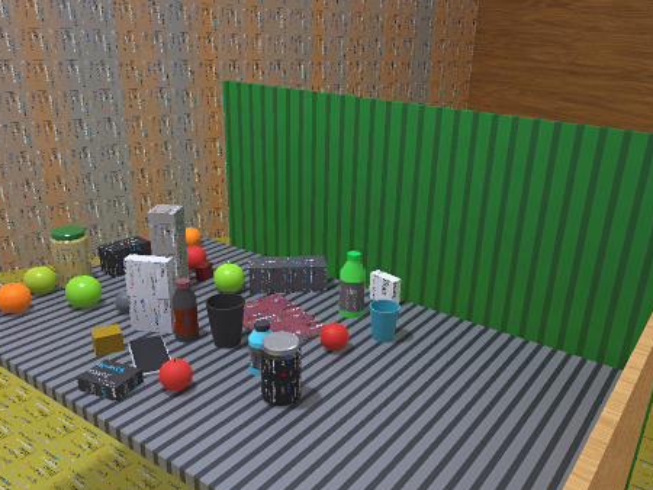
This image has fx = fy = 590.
The block located at (108, 339) appears at a camera distance of 1.24 m.
The spot at (327, 355) and the book located at (280, 316) sit about 0.19 m from each other.
When the cup located at (383, 321) and the box located at (119, 251) are compared by camera distance, the farther is the box.
The estimated depth of the spot at (341, 337) from the camera is 1.25 m.
Along the camera's viewing axis, the book located at (280, 316) is 1.40 m out.
From the viewpoint of this photo, the spot at (227, 305) is 1.31 m away.
